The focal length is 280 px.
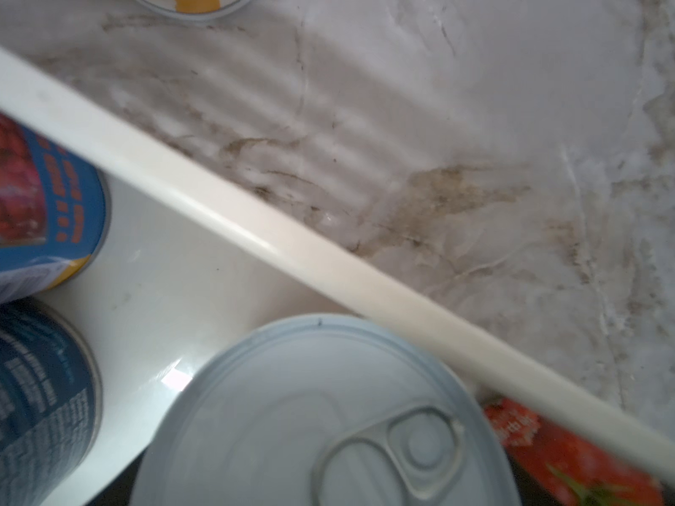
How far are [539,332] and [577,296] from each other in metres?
0.024

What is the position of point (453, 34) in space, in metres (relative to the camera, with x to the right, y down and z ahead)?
(0.049, -0.087, 0.123)

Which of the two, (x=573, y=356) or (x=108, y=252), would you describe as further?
(x=573, y=356)

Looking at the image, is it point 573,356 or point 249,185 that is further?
point 573,356

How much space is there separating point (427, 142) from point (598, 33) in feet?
0.296

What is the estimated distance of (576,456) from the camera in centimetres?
9.8

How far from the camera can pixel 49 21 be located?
0.336ft

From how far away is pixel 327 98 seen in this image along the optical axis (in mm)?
118

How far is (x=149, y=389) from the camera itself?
0.114 m

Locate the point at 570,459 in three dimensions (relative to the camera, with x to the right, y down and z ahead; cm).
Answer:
(7.7, 6.4, 9.8)

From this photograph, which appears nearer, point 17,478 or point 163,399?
point 17,478

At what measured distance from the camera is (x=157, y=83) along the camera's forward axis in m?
0.109

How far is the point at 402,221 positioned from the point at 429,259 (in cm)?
2.1

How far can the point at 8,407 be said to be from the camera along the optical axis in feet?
0.260

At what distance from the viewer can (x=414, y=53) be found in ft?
0.398

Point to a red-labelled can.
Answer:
(321,421)

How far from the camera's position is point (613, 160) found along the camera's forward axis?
0.449 ft

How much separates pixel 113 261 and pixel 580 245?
8.06 inches
